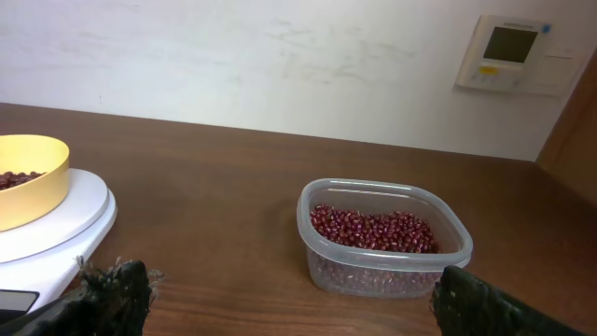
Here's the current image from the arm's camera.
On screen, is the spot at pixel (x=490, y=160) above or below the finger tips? above
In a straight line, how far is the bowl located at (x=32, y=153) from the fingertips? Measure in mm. 361
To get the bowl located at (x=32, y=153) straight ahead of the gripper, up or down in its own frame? down
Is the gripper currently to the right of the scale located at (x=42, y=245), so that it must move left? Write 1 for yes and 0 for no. 1
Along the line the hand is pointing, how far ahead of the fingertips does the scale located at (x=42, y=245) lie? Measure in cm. 13.6
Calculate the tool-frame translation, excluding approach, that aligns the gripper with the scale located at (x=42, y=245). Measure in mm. 222 left, then 100 down
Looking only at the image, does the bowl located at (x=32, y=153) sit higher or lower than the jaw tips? higher
